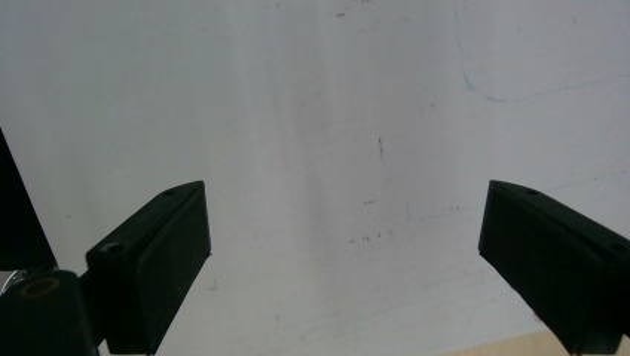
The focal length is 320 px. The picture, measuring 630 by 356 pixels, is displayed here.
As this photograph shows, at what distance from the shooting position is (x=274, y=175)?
0.719 ft

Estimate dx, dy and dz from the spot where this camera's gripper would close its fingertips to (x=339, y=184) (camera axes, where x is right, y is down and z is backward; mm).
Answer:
(9, -2, -112)

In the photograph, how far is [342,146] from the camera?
21.9 centimetres

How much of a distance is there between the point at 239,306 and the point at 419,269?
13.7 centimetres

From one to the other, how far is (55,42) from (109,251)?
7.79 inches

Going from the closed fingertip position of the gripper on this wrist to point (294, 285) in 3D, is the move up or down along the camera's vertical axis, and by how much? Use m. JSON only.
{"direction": "down", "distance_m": 0.073}

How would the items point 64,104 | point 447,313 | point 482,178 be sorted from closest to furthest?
1. point 64,104
2. point 482,178
3. point 447,313

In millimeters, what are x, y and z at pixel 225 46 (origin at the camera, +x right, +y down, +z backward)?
(-55, -81, -199)

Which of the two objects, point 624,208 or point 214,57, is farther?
point 624,208

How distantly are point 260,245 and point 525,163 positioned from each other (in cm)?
20.0

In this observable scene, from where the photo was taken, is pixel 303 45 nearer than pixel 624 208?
Yes

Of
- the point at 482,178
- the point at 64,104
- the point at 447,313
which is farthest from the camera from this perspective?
the point at 447,313

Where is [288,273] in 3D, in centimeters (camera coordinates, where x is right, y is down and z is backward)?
(-1.9, 7.0, -23.6)

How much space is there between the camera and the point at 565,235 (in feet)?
0.22

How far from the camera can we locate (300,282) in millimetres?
238

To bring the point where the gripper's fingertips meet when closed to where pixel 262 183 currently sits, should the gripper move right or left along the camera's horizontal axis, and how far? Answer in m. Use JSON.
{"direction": "left", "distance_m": 0.044}

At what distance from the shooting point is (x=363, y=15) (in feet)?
0.66

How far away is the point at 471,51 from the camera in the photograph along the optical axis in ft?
0.70

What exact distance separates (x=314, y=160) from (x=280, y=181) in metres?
0.03

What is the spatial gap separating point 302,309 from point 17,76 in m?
0.24

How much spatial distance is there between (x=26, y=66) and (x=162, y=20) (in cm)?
8.7

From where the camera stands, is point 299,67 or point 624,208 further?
point 624,208

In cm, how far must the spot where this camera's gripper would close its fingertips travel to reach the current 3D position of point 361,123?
11.5

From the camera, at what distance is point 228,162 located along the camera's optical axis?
0.704ft

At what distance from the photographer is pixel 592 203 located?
0.24 m

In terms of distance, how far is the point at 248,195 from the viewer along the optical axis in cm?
22.1

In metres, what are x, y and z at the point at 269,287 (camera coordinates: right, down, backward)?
(-0.033, 0.080, -0.237)
